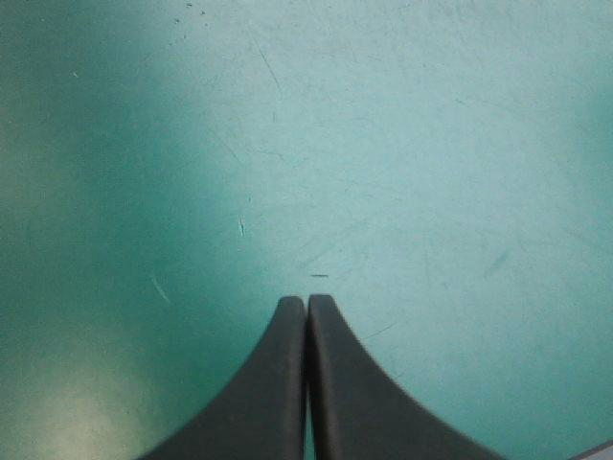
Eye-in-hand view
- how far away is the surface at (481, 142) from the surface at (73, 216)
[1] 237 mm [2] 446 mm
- 1
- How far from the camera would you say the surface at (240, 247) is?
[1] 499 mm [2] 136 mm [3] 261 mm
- 3
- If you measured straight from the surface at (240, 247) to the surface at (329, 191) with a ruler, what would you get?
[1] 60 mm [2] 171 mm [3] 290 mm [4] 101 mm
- 1
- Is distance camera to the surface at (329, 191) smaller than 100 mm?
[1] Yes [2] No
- 2
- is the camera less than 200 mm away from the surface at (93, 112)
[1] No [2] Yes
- 1
